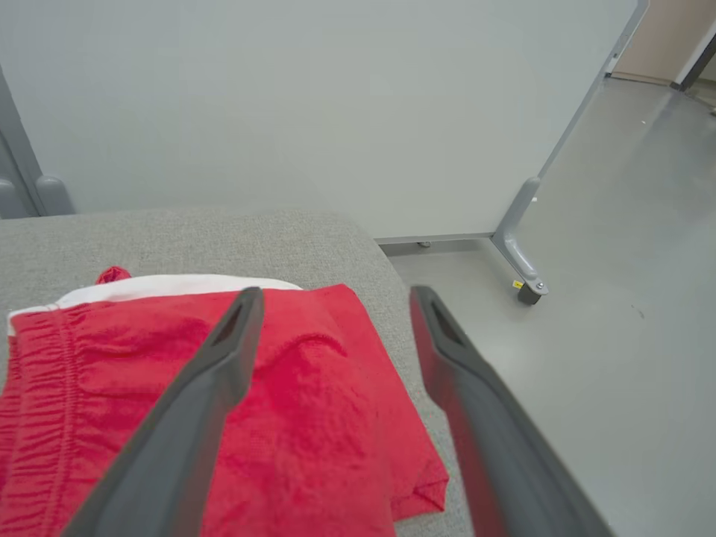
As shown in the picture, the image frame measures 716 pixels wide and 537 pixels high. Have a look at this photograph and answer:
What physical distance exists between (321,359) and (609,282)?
1.069m

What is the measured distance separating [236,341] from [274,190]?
59.9 centimetres

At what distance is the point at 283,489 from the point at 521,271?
83.6cm

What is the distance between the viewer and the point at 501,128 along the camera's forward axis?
27.86 inches

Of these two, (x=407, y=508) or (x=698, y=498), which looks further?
(x=698, y=498)

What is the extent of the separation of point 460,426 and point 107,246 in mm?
298

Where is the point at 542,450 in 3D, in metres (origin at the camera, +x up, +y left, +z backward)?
(-0.030, -0.031, -0.064)

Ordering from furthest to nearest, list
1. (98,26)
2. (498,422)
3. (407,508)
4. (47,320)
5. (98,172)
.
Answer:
1. (98,172)
2. (98,26)
3. (407,508)
4. (47,320)
5. (498,422)

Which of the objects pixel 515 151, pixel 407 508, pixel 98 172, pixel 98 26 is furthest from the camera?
pixel 515 151

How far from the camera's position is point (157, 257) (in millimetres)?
275

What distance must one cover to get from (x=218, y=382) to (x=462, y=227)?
862 millimetres

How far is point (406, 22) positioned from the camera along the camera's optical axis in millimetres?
521

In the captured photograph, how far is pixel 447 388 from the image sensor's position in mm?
81

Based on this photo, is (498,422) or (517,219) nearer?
(498,422)

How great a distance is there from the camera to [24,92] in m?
0.417

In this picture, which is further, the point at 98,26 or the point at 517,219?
the point at 517,219

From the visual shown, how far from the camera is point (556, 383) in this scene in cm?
73.5

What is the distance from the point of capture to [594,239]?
1.139m

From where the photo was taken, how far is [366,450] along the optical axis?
0.153 metres

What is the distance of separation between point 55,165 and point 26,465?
55.7 centimetres

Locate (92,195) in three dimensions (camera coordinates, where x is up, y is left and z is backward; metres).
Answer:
(0.116, 0.420, -0.539)

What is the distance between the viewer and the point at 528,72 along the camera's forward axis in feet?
2.093

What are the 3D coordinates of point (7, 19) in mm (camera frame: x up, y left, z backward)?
(288, 401, -364)
